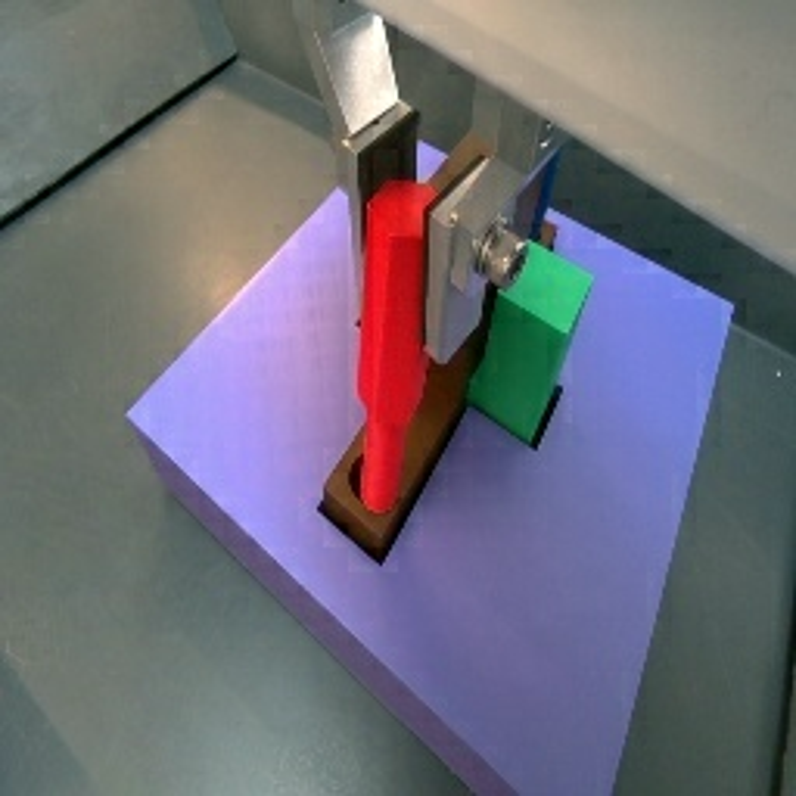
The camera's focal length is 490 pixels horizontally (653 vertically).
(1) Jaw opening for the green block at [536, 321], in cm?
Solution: 2.9
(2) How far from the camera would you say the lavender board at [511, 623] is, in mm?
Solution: 187
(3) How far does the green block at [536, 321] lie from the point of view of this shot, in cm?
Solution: 18.8
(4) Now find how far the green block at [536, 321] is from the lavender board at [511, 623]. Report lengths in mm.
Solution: 88
